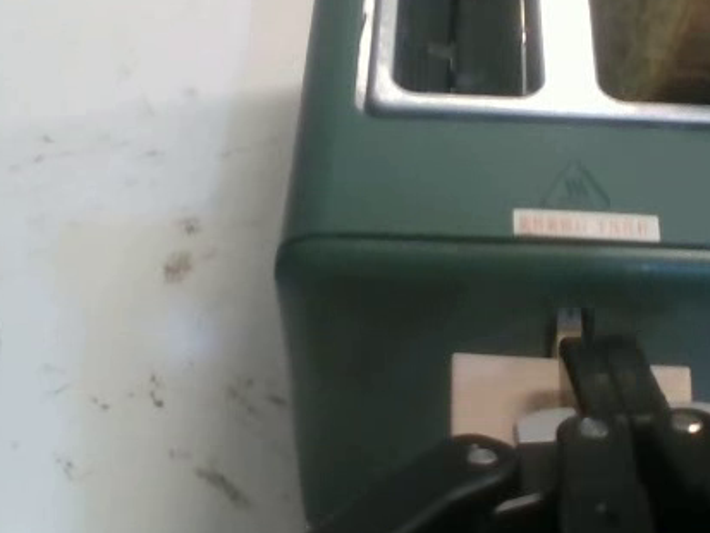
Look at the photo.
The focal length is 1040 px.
Find the depth of point (x=167, y=282).
[A] 40.4cm
[B] 64.7cm
[C] 103.5cm
[D] 165.6cm
=> [A]
Find out if point (x=28, y=526) is farther than 28cm from the camera
[A] No
[B] Yes
=> [B]
Is it point (x=164, y=502) or point (x=251, y=257) that's closer to the camera?
[A] point (x=164, y=502)
[B] point (x=251, y=257)
=> [A]
Which object has the greater depth, point (x=220, y=193) or point (x=61, y=513)?
[A] point (x=220, y=193)
[B] point (x=61, y=513)
=> [A]
From where this photo was taken, how far away is point (x=270, y=377)?
[A] 77.7cm
[B] 37.8cm
[C] 18.4cm
=> [B]
How far apart are point (x=164, y=502) and point (x=61, y=513) in real space, point to point?
[A] 3.3cm
[B] 5.9cm
=> [A]
